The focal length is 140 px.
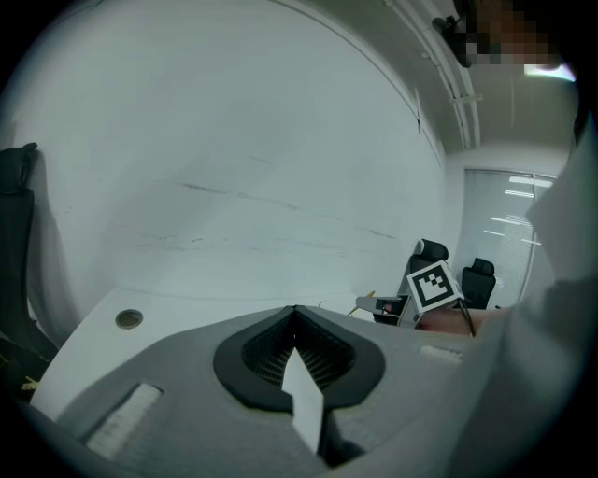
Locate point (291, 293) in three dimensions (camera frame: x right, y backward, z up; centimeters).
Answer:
(-1.9, -49.1, -20.8)

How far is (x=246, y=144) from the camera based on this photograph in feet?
1.099

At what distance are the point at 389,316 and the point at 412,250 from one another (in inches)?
44.17

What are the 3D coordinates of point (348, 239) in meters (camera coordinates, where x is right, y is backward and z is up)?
(0.219, -0.577, -0.012)

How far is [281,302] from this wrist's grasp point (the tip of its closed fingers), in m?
0.412

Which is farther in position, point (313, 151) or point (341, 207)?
point (341, 207)

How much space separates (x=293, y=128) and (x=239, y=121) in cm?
16.8

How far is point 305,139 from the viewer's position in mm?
408

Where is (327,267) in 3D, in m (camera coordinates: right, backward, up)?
(0.121, -0.548, -0.124)

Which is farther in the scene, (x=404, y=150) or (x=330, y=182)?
(x=404, y=150)

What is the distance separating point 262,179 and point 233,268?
26.8 cm

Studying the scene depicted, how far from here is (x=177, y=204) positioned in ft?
0.946

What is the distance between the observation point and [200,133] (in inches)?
10.80

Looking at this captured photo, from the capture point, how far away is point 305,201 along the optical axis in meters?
0.450

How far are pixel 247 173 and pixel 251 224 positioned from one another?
14.3cm

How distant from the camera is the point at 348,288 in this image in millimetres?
644

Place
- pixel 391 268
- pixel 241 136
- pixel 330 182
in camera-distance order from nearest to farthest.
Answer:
1. pixel 241 136
2. pixel 330 182
3. pixel 391 268

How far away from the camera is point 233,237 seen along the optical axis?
1.211 ft

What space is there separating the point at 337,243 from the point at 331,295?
23.4cm

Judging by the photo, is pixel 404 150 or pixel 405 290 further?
pixel 405 290

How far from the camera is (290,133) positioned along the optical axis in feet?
1.253

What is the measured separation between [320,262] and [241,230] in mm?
307

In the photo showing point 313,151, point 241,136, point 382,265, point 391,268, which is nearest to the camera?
point 241,136

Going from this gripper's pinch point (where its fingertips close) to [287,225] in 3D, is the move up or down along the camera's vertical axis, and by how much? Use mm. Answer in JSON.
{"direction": "up", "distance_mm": 88}

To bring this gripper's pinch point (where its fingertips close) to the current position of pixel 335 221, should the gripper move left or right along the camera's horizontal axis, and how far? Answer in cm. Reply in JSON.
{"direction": "right", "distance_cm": 13.9}

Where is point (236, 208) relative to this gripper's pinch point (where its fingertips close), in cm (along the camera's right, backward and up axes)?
(-17.1, -25.0, 12.9)

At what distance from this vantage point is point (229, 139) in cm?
31.2
